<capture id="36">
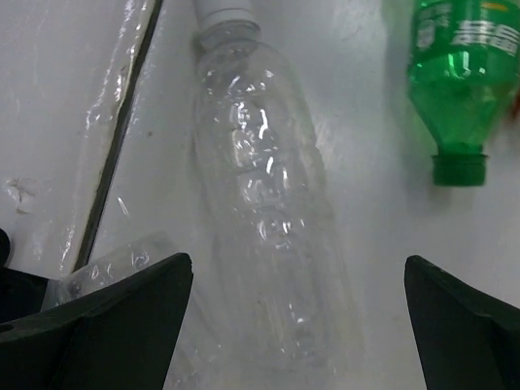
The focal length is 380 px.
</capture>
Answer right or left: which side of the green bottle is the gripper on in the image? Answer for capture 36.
Left
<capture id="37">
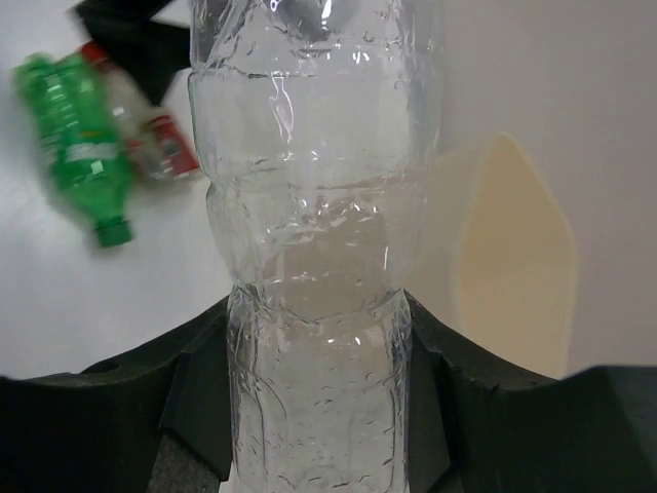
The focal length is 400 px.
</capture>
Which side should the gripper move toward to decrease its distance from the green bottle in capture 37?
Left
